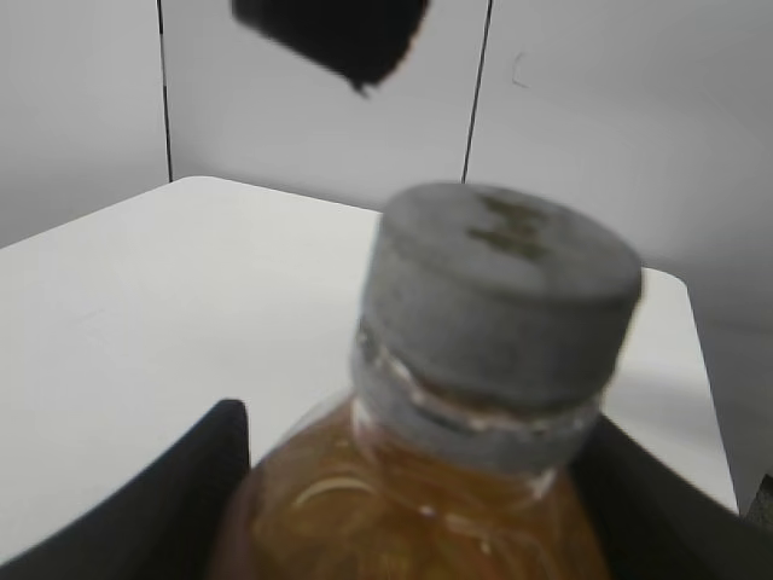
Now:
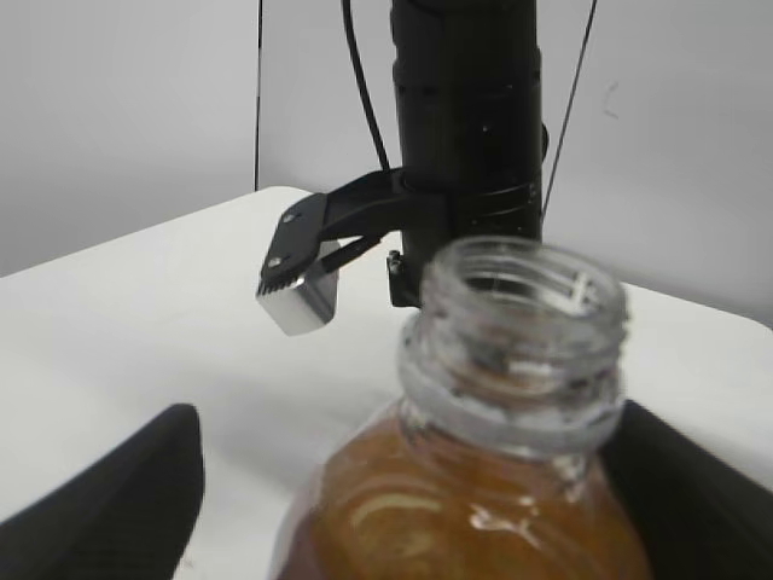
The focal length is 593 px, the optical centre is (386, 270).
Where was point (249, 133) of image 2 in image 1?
[159, 122]
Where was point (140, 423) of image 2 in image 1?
[57, 432]
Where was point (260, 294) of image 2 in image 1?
moved
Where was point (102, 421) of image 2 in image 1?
[15, 433]
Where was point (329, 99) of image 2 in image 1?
[240, 82]
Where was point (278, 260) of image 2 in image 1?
moved
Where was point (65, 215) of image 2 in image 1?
out of view
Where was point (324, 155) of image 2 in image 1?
[240, 140]
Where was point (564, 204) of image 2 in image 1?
[483, 176]
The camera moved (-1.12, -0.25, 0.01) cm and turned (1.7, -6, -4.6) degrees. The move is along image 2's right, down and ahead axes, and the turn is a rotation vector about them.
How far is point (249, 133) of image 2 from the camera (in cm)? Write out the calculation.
In image 1: (159, 122)
Lens distortion: small
Corrected for the turn = (159, 122) rotated by (-1.7, 6, 4.6) degrees = (240, 130)
Parallax in x = 240 - 249 = -9 px, too small to triangulate
Depth by eye: about 78.1 cm
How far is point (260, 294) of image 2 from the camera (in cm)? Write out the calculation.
In image 1: it moved, so can't triangulate
Depth by eye: about 22.6 cm
